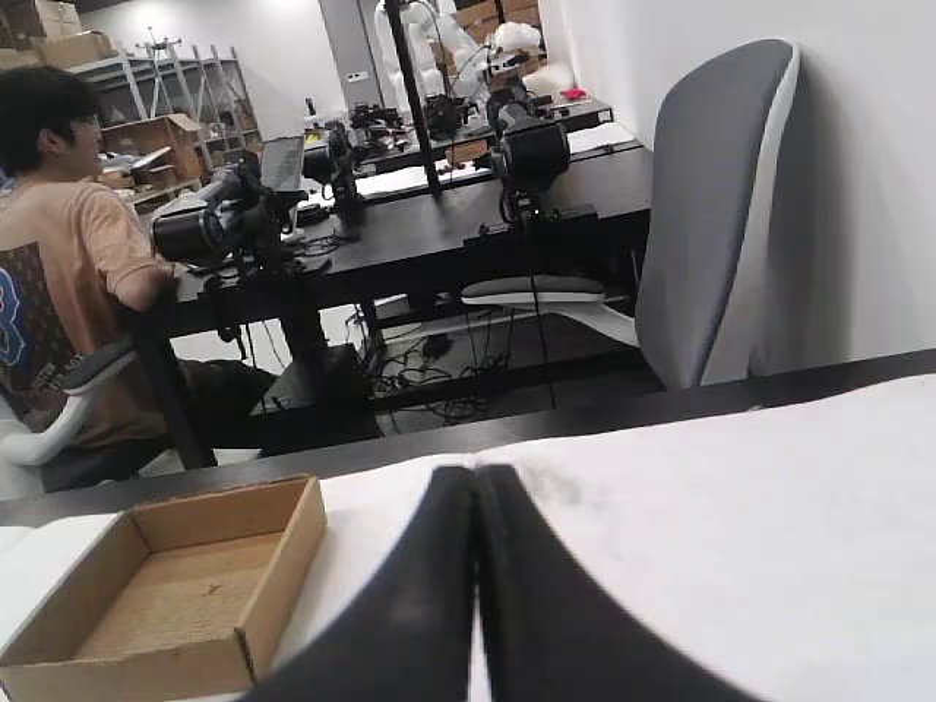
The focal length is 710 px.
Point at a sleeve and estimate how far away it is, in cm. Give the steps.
Position in the image: (111, 230)
Edges: (86, 249), (138, 222)
Size in pixels = √((138 - 86)² + (249 - 222)²) = 59 px
Actual size ≈ 11.4 cm
Depth = focal length × actual size / size in pixels = 710 × 11.4 / 59 = 137.2 cm
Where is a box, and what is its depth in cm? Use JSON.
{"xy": [173, 610], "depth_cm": 48.1}
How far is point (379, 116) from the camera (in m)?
3.08
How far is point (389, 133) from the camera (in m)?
3.09
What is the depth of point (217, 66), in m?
5.42
